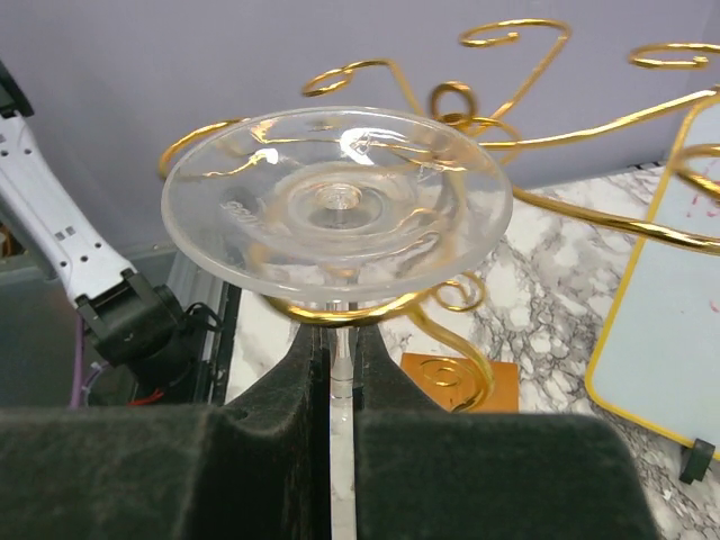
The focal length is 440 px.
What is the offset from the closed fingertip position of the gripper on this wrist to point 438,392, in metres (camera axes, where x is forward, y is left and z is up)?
(0.290, -0.080, -0.099)

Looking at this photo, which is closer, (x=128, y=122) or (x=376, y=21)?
(x=376, y=21)

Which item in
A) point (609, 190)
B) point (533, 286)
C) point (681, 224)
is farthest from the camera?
point (609, 190)

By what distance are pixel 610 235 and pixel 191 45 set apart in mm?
606

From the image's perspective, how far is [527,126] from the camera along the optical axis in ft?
2.25

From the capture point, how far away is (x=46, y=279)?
0.71 m

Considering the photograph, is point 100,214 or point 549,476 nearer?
point 549,476

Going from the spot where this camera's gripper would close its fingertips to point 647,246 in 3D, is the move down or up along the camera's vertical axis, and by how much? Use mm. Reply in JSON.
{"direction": "up", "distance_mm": 42}

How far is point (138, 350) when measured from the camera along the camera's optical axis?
44.4cm

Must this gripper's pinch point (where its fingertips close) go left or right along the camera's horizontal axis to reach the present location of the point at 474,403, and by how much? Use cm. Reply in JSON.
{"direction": "right", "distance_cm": 11.0}

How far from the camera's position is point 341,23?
1.847 ft

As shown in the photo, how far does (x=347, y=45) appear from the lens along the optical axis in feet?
1.91

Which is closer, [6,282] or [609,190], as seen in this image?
[609,190]

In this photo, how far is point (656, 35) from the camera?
61.8cm

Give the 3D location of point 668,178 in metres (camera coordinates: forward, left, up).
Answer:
(0.366, -0.257, 0.080)

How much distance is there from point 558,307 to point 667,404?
167mm

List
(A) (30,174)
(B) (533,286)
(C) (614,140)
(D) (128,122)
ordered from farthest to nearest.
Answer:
(C) (614,140)
(D) (128,122)
(B) (533,286)
(A) (30,174)

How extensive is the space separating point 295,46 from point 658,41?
51.7cm

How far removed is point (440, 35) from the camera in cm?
58.6

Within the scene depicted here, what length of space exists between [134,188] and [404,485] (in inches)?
29.65

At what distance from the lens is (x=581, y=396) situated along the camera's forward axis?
1.425ft

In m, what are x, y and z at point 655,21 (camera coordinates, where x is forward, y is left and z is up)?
(0.607, -0.407, 0.350)

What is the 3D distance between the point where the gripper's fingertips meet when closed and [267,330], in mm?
436

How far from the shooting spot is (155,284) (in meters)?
0.67

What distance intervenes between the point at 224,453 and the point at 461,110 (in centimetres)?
68.7

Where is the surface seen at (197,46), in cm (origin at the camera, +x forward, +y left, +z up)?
(56.0, 21.3, 29.0)

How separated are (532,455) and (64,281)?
0.48 m
